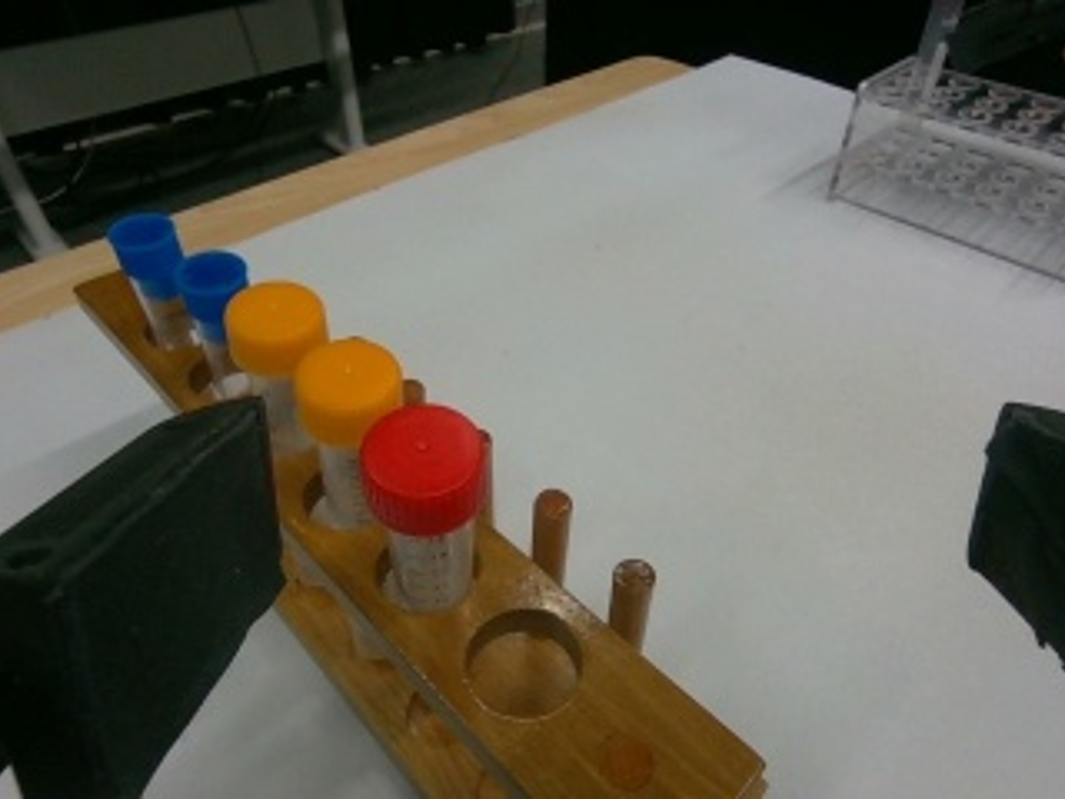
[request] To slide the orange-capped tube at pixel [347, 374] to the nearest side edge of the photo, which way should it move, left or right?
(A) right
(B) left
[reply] (B) left
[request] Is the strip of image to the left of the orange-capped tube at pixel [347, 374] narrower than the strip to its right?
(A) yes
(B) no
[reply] (A) yes
